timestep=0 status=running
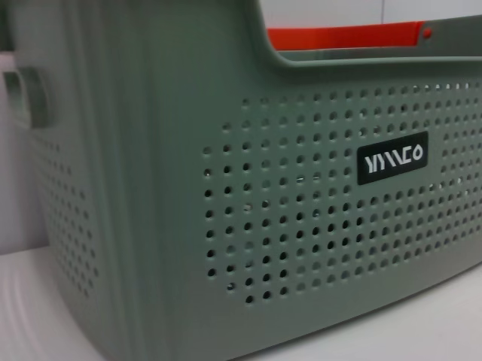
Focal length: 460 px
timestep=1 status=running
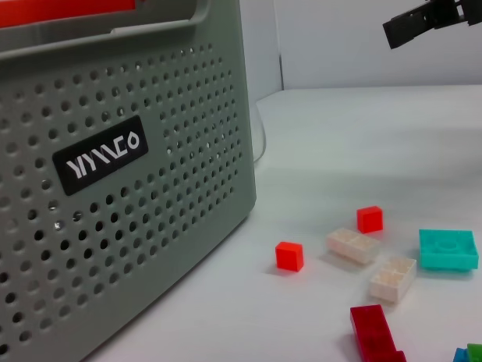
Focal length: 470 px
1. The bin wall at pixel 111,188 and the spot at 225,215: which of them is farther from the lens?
The spot at 225,215.
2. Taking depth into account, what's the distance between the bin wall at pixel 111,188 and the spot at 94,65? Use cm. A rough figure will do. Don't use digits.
Six centimetres.
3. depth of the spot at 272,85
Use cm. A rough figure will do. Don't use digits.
Eighty-eight centimetres.
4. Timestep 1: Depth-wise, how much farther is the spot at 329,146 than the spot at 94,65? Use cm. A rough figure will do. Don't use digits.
Thirty-one centimetres.
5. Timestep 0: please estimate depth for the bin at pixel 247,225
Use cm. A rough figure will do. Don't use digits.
Twenty-three centimetres.
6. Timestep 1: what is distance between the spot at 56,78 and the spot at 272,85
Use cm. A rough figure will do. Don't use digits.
Sixty-nine centimetres.
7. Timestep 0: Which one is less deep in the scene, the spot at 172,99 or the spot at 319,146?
The spot at 172,99.
